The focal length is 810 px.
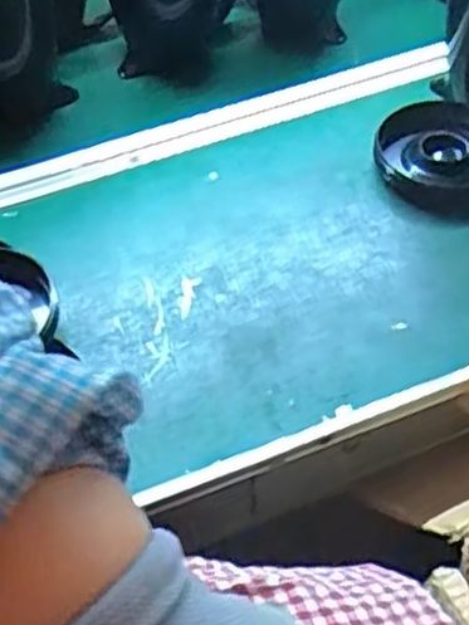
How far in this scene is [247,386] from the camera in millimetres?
629

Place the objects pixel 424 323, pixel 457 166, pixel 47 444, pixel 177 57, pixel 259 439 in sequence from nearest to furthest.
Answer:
pixel 47 444 → pixel 259 439 → pixel 424 323 → pixel 457 166 → pixel 177 57

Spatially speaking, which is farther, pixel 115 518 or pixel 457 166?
pixel 457 166

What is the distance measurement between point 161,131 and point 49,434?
2.077ft

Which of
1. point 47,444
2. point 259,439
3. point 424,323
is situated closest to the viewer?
point 47,444

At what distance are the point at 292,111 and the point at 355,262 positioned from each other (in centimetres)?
21.2

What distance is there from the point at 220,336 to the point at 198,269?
7.2 cm

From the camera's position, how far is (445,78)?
0.839 metres

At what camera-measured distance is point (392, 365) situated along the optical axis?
63.1cm

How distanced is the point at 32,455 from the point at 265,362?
43.5cm

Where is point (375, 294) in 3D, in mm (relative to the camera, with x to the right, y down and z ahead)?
(116, -15, 684)

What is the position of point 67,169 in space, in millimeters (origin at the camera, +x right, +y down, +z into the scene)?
(-162, -138, 771)

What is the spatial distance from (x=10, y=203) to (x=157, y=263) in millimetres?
165

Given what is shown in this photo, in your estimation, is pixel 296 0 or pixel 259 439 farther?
pixel 296 0

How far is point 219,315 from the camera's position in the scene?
668 millimetres

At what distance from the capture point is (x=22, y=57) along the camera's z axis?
85.6cm

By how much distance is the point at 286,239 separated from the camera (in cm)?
71.8

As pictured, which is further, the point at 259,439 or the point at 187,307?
the point at 187,307

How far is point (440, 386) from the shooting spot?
24.34 inches

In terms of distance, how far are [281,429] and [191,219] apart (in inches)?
8.90

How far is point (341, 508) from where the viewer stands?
0.756 meters

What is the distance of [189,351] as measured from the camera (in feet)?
2.119

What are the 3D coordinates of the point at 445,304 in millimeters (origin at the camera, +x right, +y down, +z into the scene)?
(171, -7, 674)
